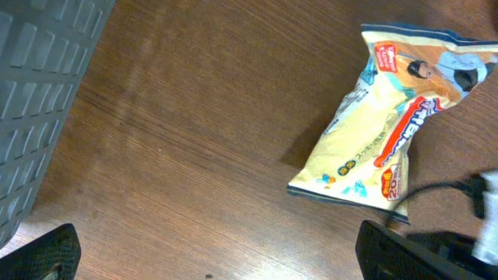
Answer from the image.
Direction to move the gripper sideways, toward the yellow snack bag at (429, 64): right.
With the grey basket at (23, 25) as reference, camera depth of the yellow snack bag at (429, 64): farther.
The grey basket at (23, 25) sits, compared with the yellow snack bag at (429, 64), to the left in the photo.
